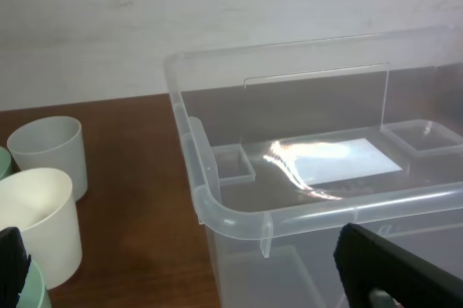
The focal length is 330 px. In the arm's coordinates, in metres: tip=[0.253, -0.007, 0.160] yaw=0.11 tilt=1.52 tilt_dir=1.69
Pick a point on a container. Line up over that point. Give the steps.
Container: at (340, 130)
Going straight down, the gripper lands: below the image
Gap right in the image ≈ 0.206 m
Gap up in the image ≈ 0.328 m
Image right, in the arm's axes = (cos(yaw), sin(yaw)) = (cos(0.11), sin(0.11)) = (0.994, 0.110)
Image up, in the arm's axes = (-sin(yaw), cos(yaw)) = (-0.110, 0.994)
Move = gap right × image right + gap up × image up = 0.206 × (0.994, 0.110) + 0.328 × (-0.110, 0.994) = (0.169, 0.349) m
Target = tip + move = (0.253, -0.007) + (0.169, 0.349) = (0.422, 0.342) m
Distance to move = √(0.169² + 0.349²) = 0.388 m
Already lined up (within 0.02 m)? 0.388 ≥ 0.02, so no
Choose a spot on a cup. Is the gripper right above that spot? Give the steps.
Cup: at (48, 154)
Going straight down, the gripper lands: below the image
Gap right in the image ≈ -0.141 m
Gap up in the image ≈ 0.201 m
Image right, in the arm's axes = (cos(yaw), sin(yaw)) = (cos(0.11), sin(0.11)) = (0.994, 0.110)
Image up, in the arm's axes = (-sin(yaw), cos(yaw)) = (-0.110, 0.994)
Move = gap right × image right + gap up × image up = -0.141 × (0.994, 0.110) + 0.201 × (-0.110, 0.994) = (-0.162, 0.184) m
Target = tip + move = (0.253, -0.007) + (-0.162, 0.184) = (0.091, 0.177) m
Distance to move = √((-0.162)² + 0.184²) = 0.245 m
Lined up (within 0.02 m)? 0.245 ≥ 0.02, so no
